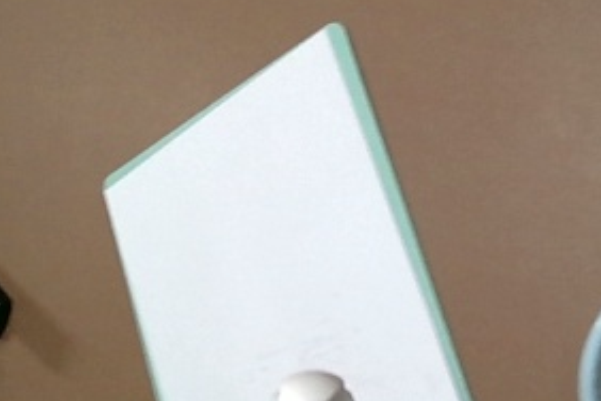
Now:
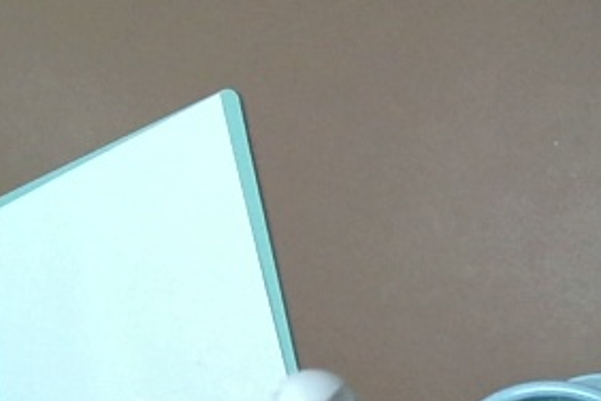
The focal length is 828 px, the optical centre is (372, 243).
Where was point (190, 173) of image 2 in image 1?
[306, 112]
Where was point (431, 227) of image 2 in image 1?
[554, 130]
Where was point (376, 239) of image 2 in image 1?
[498, 151]
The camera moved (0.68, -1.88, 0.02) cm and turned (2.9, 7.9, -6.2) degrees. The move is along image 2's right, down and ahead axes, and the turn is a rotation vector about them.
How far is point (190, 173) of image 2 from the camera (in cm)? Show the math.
Same point in image 1: (306, 112)
Lens distortion: small
Without the rotation = (306, 112) rotated by (-2.9, -7.9, 6.2) degrees = (203, 140)
Parallax in y = 140 - 173 = -33 px
Pixels from centre = 140 - 243 = -103 px
Depth = (focal length × move down - pixels from centre × move ahead) / parallax = (828 × (-1.88) - (-103) × 0.02) / (-33) = (-1556.64 - (-2.06)) / (-33) = -1554.58 / (-33) = 47.1 cm
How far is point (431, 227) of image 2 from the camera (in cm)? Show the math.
Same point in image 1: (554, 130)
Lens distortion: small
Without the rotation = (554, 130) rotated by (-2.9, -7.9, 6.2) degrees = (445, 188)
Parallax in y = 188 - 227 = -39 px
Pixels from centre = 188 - 243 = -55 px
Depth = (focal length × move down - pixels from centre × move ahead) / parallax = (828 × (-1.88) - (-55) × 0.02) / (-39) = (-1556.64 - (-1.1)) / (-39) = -1555.54 / (-39) = 39.9 cm
